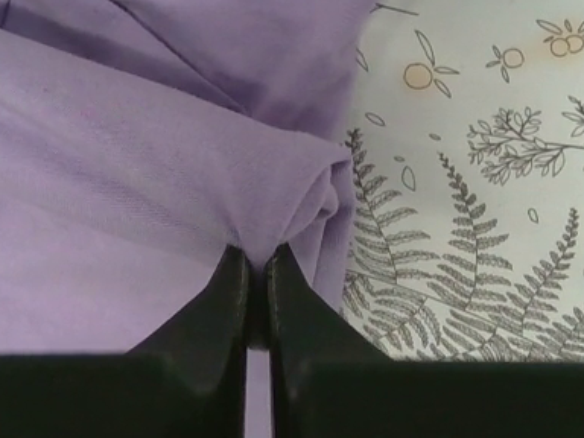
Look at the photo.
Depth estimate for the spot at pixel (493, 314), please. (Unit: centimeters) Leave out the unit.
20.7
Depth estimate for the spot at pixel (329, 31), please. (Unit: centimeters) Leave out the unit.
17.5
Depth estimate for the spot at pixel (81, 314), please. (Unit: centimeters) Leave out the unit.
20.3
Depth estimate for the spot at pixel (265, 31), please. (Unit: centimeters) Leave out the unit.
17.9
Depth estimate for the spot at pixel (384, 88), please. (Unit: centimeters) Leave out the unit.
18.7
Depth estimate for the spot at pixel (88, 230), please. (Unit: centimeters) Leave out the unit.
18.8
